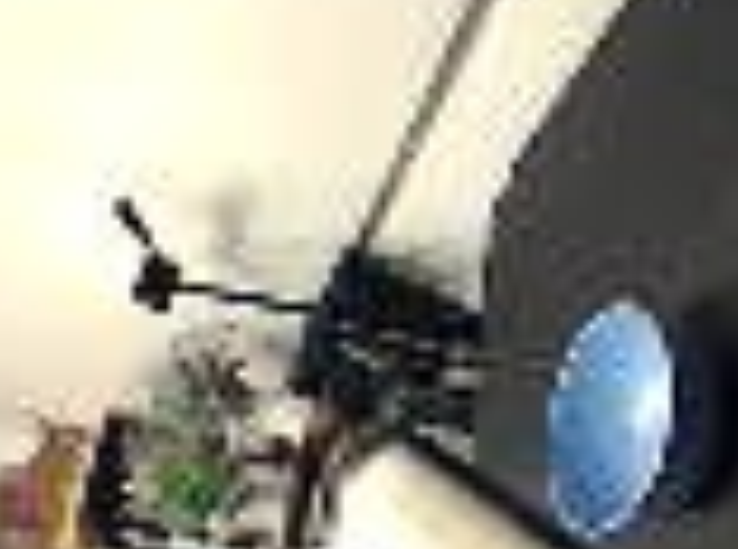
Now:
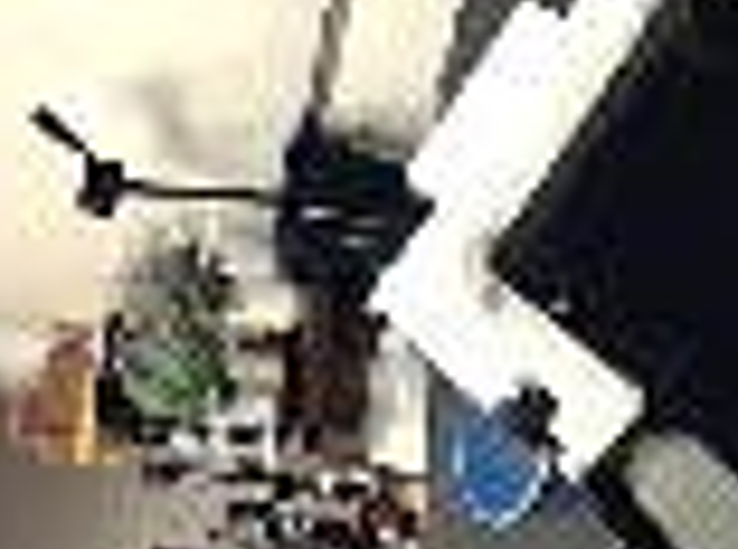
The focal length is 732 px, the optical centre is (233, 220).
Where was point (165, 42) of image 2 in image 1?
[236, 157]
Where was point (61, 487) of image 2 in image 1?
out of view
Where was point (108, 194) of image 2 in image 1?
[164, 291]
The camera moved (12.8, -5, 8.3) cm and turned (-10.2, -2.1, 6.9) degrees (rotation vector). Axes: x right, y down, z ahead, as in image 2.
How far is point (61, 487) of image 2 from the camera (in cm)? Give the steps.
In image 1: out of view, so can't triangulate
Estimated depth ≈ 650.4 cm
